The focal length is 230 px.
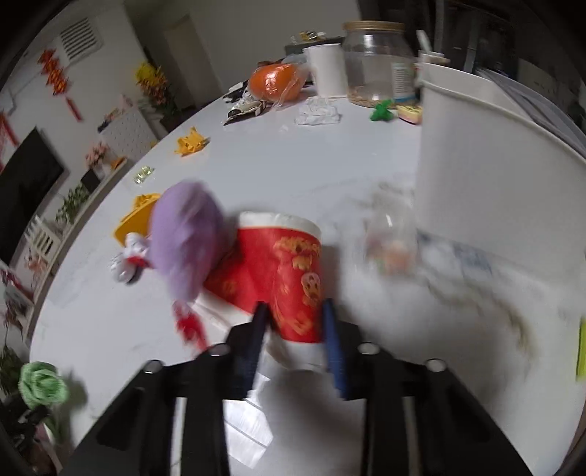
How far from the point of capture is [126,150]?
1.784m

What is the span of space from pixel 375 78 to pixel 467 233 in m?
0.285

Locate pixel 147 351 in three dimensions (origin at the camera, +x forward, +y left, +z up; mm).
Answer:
(139, 118, -78)

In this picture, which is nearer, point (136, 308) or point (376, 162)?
point (136, 308)

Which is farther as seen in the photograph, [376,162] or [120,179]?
[120,179]

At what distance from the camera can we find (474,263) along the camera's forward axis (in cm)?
12.0

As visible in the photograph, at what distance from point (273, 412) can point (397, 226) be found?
0.148m

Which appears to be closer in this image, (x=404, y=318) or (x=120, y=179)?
(x=404, y=318)

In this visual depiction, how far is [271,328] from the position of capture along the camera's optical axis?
11.4 cm

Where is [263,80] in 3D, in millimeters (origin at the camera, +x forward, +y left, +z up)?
(301, 54, 300)

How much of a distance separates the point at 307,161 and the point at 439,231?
0.484ft

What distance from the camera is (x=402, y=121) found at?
237 mm

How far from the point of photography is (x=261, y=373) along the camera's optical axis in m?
0.118

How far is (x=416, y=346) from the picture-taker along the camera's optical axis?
0.347 ft

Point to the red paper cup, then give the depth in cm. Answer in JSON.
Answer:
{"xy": [289, 271], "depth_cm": 10.6}

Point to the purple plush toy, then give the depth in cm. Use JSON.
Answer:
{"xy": [186, 238], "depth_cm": 10.8}

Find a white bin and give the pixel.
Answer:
(487,161)

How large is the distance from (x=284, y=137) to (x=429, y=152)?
21.4 cm

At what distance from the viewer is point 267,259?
111mm

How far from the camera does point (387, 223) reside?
15.5 cm

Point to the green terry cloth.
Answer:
[42,384]
